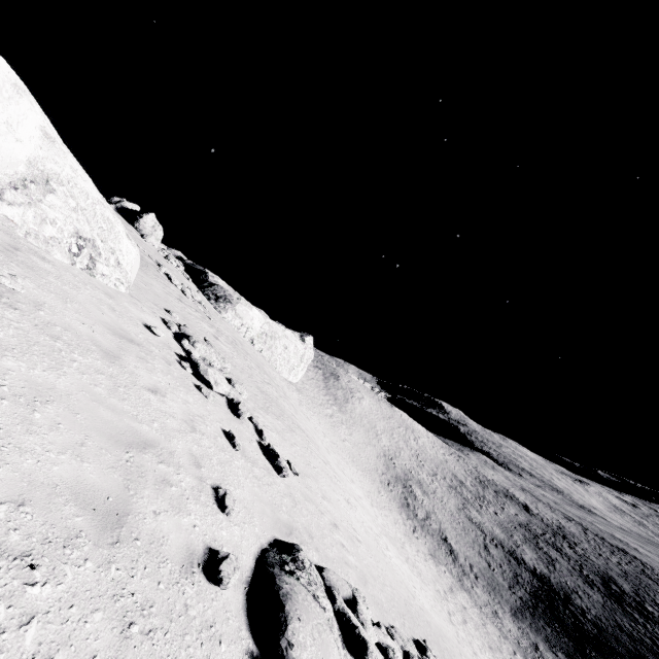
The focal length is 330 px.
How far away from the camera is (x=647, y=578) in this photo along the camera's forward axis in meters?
57.7

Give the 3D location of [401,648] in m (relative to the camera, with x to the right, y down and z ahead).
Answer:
(1.79, 7.98, 8.25)

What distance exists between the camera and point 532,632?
3331cm

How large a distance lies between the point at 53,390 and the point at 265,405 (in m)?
13.0

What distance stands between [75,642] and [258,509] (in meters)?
5.04

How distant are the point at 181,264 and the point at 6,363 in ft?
133

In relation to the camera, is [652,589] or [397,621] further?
[652,589]

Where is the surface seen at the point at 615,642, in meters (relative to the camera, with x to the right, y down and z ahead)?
(31.38, 34.32, 36.19)

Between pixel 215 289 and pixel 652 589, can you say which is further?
pixel 652 589

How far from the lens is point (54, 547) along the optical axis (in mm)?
2957

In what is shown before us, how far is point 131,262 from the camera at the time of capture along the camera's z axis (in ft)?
40.7

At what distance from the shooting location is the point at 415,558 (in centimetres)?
3023

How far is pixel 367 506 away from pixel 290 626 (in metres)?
27.1

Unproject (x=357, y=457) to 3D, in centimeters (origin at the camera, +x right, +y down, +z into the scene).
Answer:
(410, 1857, 4772)

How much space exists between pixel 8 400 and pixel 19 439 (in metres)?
0.60

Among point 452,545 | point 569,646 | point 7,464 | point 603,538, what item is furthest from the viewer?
point 603,538

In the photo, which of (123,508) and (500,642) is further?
(500,642)

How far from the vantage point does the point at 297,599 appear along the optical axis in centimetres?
494

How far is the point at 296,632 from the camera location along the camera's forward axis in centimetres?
431

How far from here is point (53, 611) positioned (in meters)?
2.55

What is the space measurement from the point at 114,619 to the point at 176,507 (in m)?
2.02

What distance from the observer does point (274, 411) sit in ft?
59.6

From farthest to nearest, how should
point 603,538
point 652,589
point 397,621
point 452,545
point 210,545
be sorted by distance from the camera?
1. point 603,538
2. point 652,589
3. point 452,545
4. point 397,621
5. point 210,545
